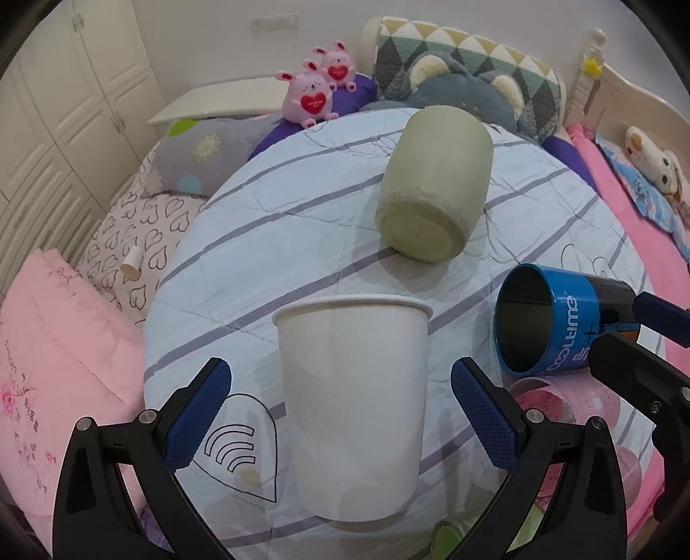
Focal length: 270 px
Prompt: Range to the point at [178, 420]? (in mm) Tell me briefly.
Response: The point at [178, 420] sits about 63 mm away.

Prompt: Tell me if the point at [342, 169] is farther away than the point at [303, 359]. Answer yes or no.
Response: yes

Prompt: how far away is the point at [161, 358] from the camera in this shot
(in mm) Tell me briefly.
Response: That's 147 mm.

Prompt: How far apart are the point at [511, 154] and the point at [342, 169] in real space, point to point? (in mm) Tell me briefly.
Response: That's roughly 214 mm.

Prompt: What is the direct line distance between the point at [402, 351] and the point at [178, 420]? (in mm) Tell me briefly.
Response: Roughly 80 mm.

